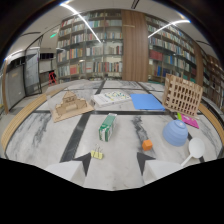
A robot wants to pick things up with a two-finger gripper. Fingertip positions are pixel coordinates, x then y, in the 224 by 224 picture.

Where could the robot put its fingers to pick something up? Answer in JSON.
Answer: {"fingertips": [[98, 126], [117, 129]]}

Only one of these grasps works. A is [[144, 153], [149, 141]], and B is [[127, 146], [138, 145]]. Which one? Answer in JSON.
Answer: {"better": "A", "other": "misses"}

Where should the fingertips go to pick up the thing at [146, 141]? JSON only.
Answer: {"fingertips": [[138, 148], [153, 144]]}

